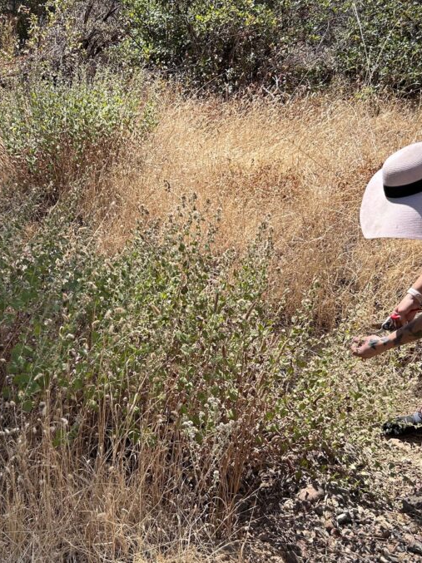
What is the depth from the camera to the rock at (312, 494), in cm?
243.0
